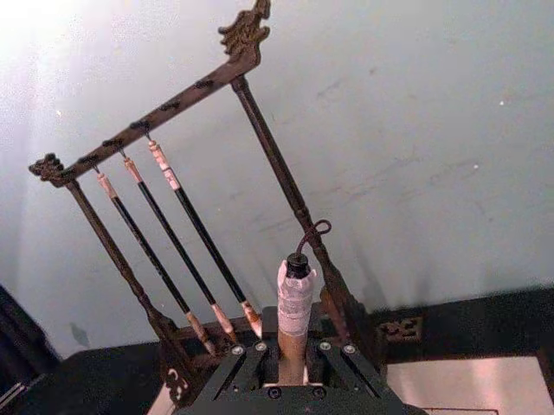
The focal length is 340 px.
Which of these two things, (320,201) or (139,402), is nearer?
(320,201)

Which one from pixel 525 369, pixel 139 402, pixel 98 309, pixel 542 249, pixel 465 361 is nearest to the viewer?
pixel 525 369

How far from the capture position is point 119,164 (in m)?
0.522

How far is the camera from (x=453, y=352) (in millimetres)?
344

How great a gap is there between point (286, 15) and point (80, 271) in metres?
0.633

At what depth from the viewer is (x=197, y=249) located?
0.540 meters

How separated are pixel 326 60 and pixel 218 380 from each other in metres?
0.323

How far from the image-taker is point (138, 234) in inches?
14.62

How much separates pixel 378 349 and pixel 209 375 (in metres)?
0.245

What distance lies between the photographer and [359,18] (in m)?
0.322

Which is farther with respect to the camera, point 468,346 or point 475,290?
point 475,290

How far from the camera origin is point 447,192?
0.364 metres

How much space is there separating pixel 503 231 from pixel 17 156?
0.751 metres

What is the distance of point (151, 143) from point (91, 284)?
0.517 meters

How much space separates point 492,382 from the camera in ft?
0.974

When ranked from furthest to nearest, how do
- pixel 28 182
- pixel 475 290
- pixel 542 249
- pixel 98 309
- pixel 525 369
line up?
pixel 98 309, pixel 28 182, pixel 475 290, pixel 542 249, pixel 525 369

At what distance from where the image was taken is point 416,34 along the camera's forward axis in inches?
12.24

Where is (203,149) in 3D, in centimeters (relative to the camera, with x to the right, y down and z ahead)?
(-9.4, -7.8, 45.2)

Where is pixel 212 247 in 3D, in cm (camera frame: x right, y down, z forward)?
(-6.3, 4.0, 34.3)

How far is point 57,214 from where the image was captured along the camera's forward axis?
2.091 ft

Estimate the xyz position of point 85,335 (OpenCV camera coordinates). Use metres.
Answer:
(-0.453, 0.304, 0.807)

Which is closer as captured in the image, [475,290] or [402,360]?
[402,360]

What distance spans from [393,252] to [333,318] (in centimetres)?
13.3
